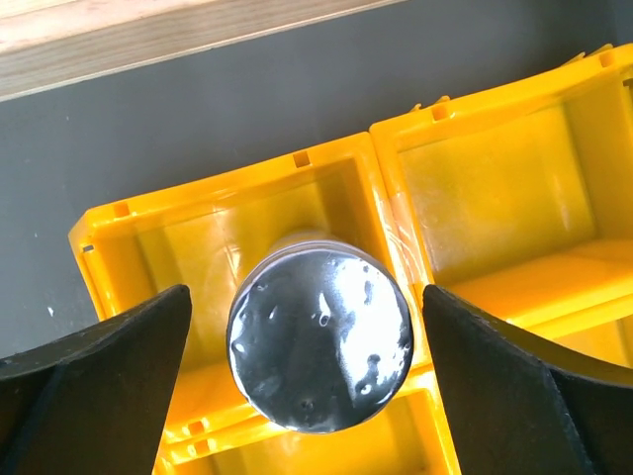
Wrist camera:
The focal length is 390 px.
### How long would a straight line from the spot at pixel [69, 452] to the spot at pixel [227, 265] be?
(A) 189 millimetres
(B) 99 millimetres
A

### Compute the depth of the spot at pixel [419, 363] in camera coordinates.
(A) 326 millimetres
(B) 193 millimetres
B

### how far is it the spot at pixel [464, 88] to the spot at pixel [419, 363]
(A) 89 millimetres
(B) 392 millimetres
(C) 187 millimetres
C

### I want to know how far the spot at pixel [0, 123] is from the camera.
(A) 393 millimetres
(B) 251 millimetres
B

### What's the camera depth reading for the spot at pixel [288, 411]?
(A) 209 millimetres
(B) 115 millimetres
B

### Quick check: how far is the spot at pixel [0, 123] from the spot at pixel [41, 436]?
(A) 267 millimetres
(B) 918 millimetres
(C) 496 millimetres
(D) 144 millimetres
A

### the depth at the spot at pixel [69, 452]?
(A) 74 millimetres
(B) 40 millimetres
A

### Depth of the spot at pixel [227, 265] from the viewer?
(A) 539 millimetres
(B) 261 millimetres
B

